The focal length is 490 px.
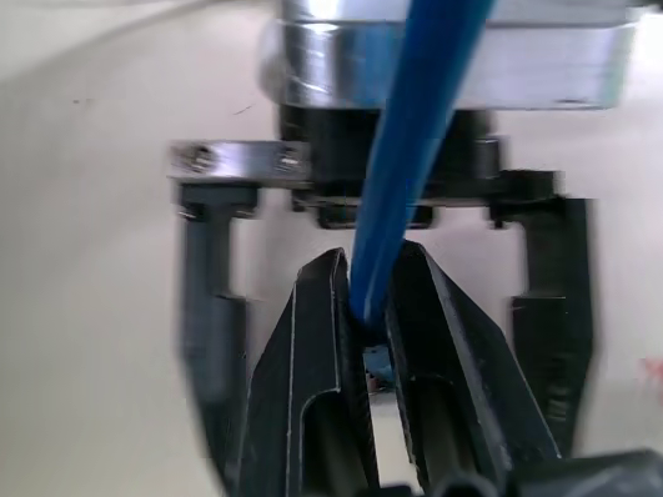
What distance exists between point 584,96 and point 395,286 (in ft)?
0.122

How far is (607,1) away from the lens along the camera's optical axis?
2.66 inches

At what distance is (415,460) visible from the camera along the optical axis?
0.064m

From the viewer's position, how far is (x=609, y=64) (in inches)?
2.66

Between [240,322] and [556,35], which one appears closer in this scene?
[556,35]

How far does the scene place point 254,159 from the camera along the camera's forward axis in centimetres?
11.1

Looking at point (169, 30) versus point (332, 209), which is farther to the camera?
point (169, 30)

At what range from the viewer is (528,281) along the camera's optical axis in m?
0.127

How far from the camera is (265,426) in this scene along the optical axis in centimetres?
6.3

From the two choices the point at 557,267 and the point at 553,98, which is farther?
the point at 557,267

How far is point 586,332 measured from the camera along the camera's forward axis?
0.371 feet

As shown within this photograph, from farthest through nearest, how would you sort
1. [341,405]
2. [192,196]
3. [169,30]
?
[169,30]
[192,196]
[341,405]

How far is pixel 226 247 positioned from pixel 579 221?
85 millimetres

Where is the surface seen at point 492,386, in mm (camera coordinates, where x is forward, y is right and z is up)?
(64, 21, -18)

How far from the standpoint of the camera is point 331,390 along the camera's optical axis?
0.064m

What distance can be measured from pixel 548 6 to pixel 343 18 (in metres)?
0.027

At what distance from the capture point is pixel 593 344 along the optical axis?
113mm

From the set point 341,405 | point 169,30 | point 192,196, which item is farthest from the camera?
point 169,30

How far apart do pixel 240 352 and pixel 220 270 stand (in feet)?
0.067

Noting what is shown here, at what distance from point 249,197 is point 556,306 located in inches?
3.02

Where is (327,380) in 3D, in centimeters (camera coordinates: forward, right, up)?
(6.5, -0.1, -1.7)

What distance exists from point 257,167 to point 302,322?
0.157 feet

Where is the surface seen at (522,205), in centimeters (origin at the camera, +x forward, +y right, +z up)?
(12.4, 4.8, 1.1)
